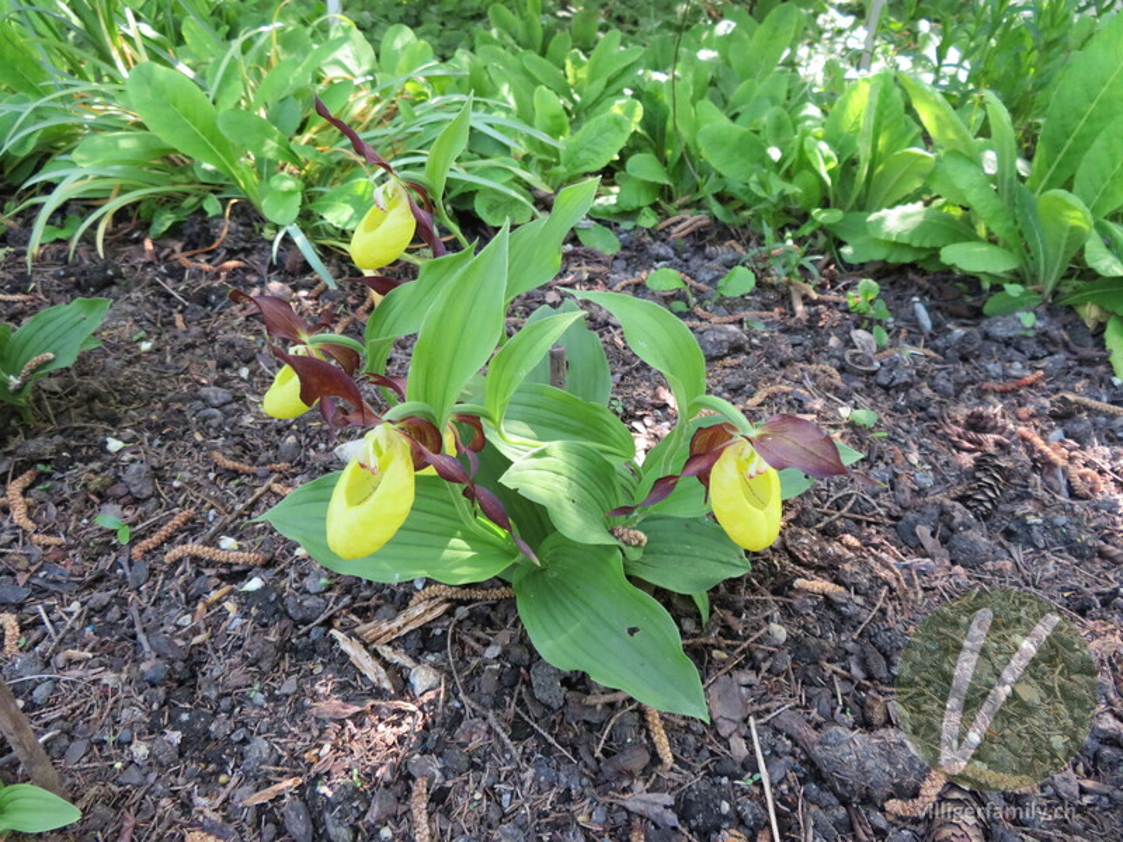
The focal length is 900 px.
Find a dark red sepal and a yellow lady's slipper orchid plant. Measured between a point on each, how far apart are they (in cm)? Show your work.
Dark red sepal: at (673, 480), depth ≈ 23.9 cm
Yellow lady's slipper orchid plant: at (534, 453), depth ≈ 26.0 cm
Difference in the image plane ≈ 3.8 cm
Depth difference = 26.0 − 23.9 = 2.1 cm
Total distance = √(difference in the image plane² + depth difference²) = √(3.8² + 2.1²) = 4.3 cm
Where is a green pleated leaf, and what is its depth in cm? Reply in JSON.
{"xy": [412, 543], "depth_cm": 28.2}
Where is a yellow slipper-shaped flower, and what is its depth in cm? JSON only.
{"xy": [371, 496], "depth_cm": 22.5}
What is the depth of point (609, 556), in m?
0.280
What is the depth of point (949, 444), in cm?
38.9
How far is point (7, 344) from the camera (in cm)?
38.2
